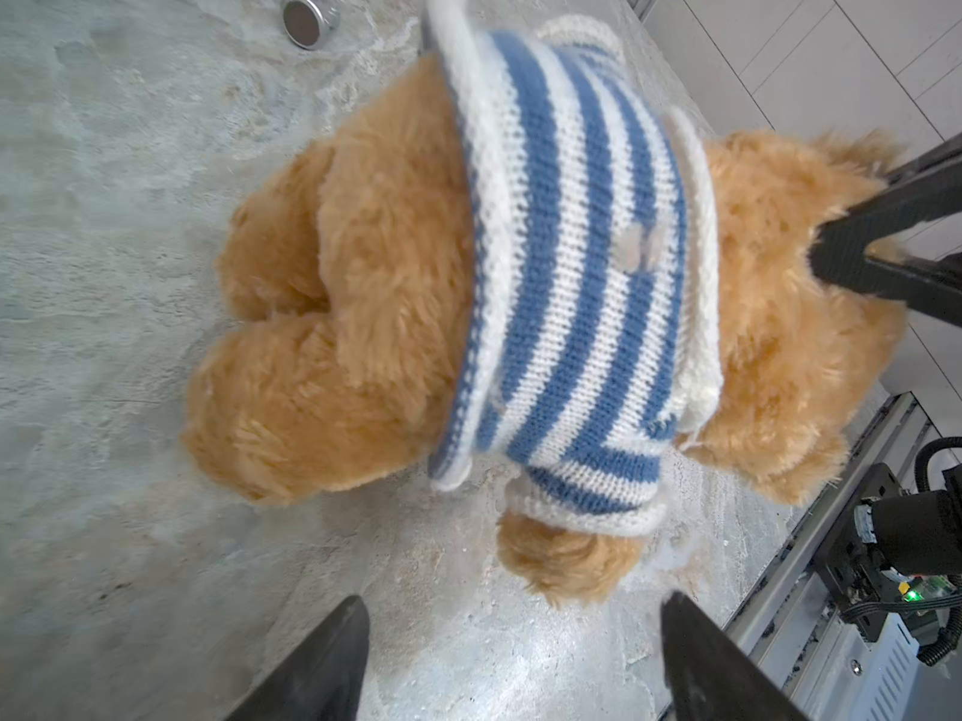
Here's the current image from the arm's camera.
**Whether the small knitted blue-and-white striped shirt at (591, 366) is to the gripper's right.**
Yep.

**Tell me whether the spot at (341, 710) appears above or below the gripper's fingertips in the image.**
Below.

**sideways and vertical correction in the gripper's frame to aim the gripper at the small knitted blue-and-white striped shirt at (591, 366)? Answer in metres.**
0.018 metres to the right and 0.050 metres up.

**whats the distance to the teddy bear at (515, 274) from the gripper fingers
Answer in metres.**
Approximately 0.072 metres.

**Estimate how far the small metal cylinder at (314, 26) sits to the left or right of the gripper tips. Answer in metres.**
0.137 metres to the left.

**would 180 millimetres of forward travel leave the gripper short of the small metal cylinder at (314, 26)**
Yep.

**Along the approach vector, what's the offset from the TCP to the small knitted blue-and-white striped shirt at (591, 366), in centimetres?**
Approximately 2.1 centimetres.

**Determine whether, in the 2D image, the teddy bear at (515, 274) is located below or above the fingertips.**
Above.

